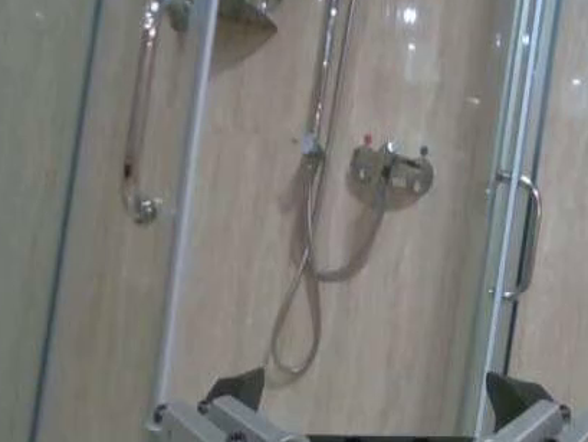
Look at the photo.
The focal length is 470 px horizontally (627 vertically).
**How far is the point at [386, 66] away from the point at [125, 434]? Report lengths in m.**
Around 0.98 m, point to point.

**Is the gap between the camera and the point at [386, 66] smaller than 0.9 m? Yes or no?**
No.

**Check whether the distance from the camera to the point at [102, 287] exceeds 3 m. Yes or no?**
No.

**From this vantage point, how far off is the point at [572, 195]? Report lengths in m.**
It's roughly 1.08 m from the lens.

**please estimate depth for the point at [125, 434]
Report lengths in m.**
Roughly 1.28 m from the viewpoint.

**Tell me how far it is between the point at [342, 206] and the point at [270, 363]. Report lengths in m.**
roughly 0.36 m

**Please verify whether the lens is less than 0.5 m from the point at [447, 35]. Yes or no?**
No.

